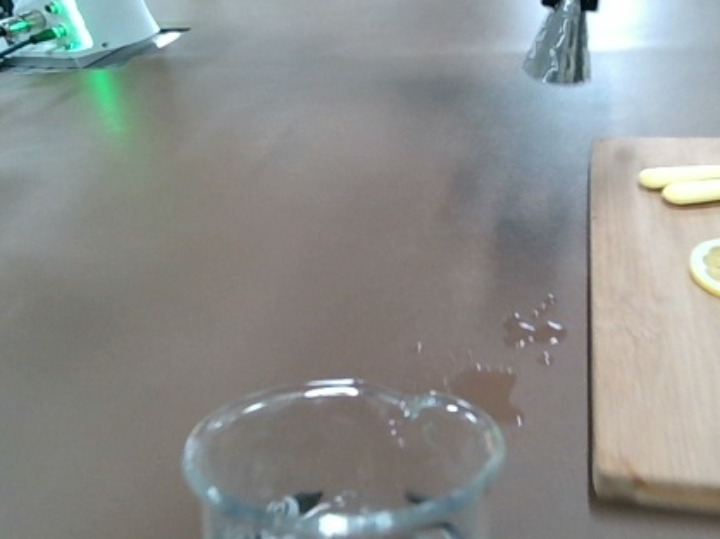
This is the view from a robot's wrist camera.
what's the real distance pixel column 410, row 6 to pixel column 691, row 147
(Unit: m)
I get 0.65 m.
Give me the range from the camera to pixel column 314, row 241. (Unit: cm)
That's 48 cm.
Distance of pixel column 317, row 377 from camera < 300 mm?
No
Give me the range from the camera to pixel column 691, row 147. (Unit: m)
I'd say 0.48 m.
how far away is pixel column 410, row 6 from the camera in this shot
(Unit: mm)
The depth is 1022 mm.
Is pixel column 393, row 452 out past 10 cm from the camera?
Yes
